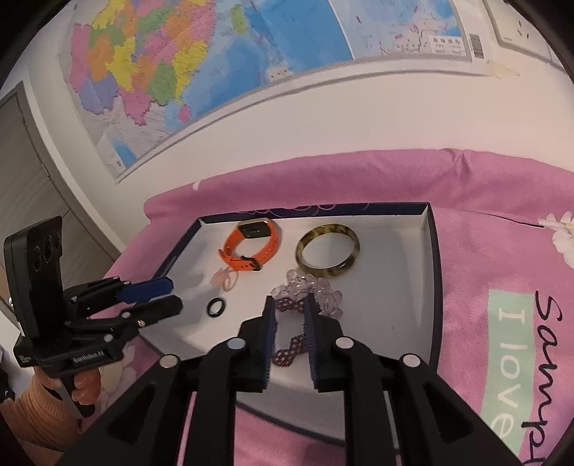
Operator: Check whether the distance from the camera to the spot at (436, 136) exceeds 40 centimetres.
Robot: No
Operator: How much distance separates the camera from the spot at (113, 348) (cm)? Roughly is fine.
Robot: About 10 centimetres
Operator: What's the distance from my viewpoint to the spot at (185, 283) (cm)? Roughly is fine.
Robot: About 26 centimetres
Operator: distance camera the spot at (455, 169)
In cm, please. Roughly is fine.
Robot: About 18 centimetres
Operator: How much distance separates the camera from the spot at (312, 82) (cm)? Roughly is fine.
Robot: About 20 centimetres
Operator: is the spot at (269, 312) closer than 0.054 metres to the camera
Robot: No
